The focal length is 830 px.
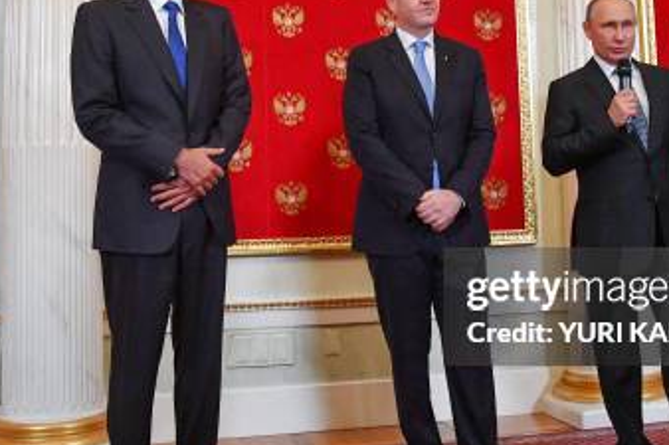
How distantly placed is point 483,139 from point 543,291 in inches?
61.3

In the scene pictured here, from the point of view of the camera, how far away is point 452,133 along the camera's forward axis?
8.34 ft

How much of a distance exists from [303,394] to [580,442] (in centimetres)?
115

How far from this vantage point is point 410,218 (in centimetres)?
245

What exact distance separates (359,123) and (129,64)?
72cm

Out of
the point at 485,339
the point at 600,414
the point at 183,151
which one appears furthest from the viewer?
the point at 600,414

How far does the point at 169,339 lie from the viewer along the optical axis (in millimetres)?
3564

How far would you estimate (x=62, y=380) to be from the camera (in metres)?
3.07

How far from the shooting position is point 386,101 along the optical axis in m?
2.53

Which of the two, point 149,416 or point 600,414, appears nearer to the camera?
point 149,416

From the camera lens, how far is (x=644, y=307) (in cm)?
253

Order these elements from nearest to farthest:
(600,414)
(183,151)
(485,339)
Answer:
1. (183,151)
2. (485,339)
3. (600,414)

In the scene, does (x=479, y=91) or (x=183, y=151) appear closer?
(x=183, y=151)

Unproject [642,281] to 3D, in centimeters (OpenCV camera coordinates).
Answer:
(92, 17, 248)

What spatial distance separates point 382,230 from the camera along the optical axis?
2494 millimetres

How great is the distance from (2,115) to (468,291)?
1.92m

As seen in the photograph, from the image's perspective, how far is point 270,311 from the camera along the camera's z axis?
364cm

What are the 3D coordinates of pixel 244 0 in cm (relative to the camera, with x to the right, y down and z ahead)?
(-40, -98, 362)

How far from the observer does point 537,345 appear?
389cm

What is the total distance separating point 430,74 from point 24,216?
1.59m

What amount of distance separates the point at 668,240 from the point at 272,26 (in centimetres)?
195

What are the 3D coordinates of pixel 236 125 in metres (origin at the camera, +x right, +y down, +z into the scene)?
(-0.27, -0.27, 2.30)

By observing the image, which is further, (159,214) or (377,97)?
(377,97)
